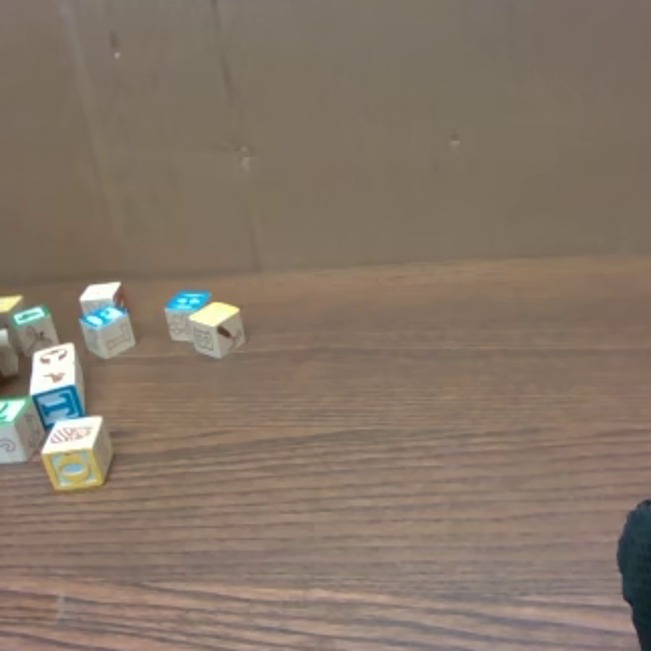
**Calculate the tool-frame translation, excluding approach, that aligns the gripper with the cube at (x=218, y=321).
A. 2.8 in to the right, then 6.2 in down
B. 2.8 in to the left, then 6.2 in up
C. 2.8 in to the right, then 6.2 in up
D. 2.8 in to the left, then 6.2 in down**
D

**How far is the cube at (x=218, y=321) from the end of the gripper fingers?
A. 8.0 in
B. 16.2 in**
B

